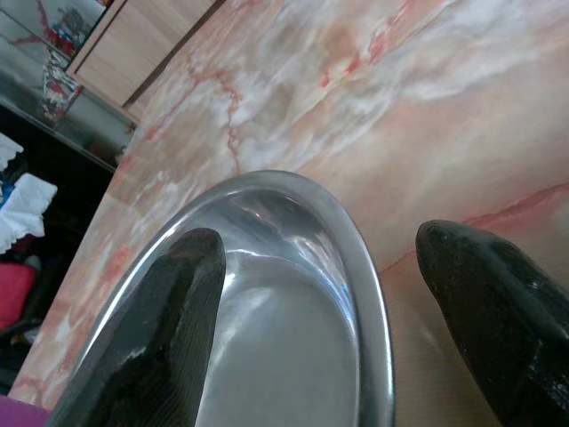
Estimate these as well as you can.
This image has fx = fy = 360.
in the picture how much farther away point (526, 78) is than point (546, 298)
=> ~7.4cm
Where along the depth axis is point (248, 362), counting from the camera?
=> ~15.0cm
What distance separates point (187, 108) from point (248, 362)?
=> ~39.5cm
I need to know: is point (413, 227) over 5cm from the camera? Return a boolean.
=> True
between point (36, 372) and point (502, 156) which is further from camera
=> Point (36, 372)
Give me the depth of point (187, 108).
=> ~47.2cm
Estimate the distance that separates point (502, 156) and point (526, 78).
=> ~3.6cm
